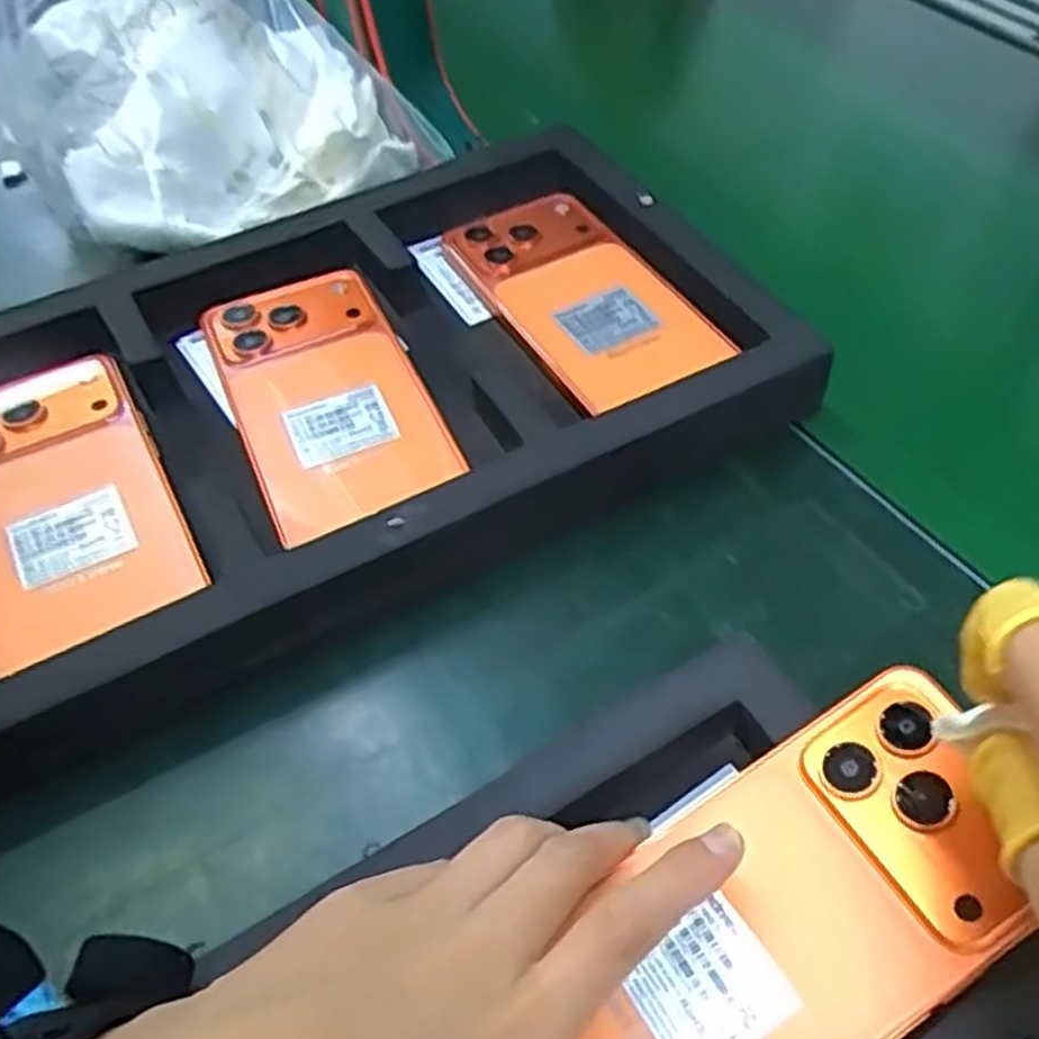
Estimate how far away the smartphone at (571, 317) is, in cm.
41.1
